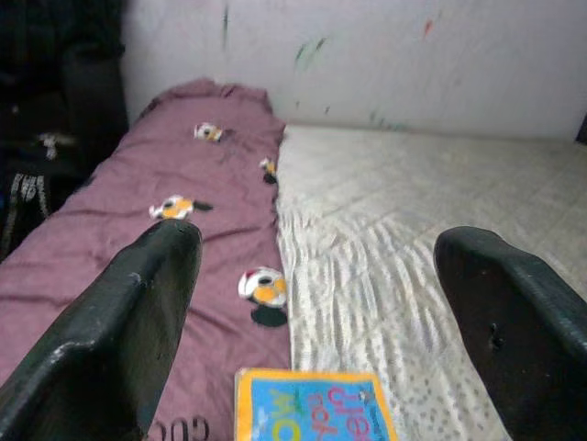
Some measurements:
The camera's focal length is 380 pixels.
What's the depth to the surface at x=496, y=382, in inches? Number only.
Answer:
2.9
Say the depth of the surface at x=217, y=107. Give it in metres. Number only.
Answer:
1.272
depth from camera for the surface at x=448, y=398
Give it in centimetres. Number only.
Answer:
47.2
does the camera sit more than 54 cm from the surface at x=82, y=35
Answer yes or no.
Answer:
yes
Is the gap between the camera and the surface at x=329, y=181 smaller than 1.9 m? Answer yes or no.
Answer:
yes
